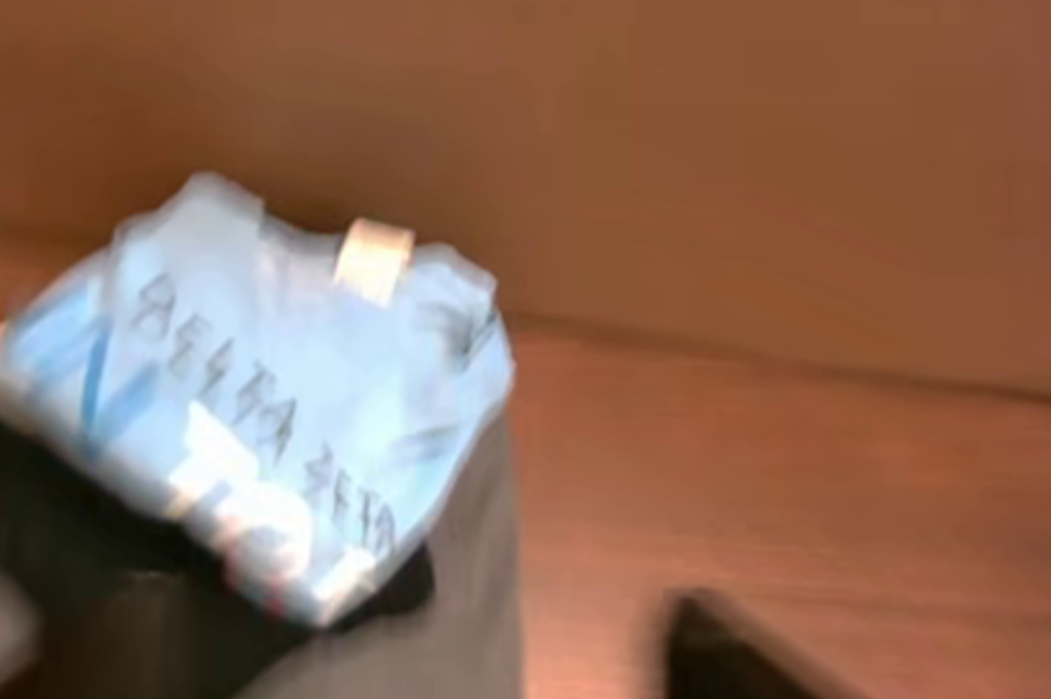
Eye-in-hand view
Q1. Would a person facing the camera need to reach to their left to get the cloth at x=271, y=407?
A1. no

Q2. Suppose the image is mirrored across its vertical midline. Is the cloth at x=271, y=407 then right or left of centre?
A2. right

